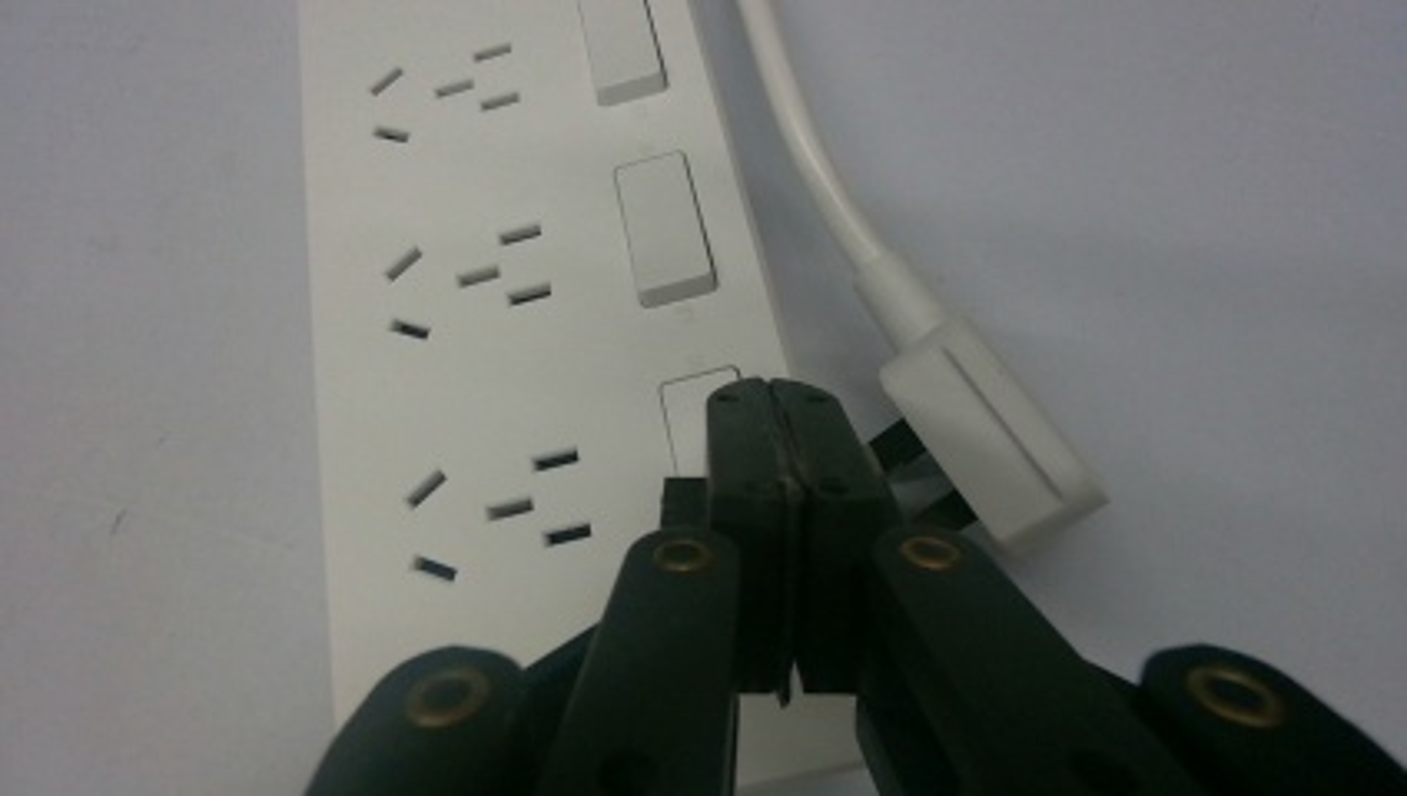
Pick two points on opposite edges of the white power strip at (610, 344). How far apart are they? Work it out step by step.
Physical span ≈ 8.6 cm
Opposite edges: (315, 360), (779, 336)
Apparent span = √((779 − 315)² + (360 − 336)²) = 465 px
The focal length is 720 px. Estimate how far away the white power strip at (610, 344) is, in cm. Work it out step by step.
Distance = focal length × physical span / apparent span = 720 × 8.6 / 465 = 13.3 cm
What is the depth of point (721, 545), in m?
0.071
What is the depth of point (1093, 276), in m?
0.143
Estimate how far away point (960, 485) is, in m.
0.104
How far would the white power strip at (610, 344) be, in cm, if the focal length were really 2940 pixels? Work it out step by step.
Distance = focal length × physical span / apparent span = 2940 × 8.6 / 465 = 54.4 cm
